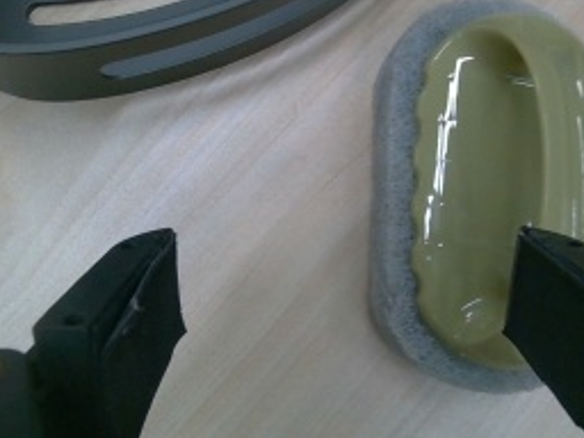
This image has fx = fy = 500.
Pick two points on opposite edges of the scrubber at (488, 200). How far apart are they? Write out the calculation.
Real size ≈ 13.5 cm
Edges: (484, 391), (494, 1)
Apparent size = √((494 − 484)² + (391 − 1)²) = 390 px
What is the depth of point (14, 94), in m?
0.167
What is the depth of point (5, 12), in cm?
16.8
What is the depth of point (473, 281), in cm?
15.3
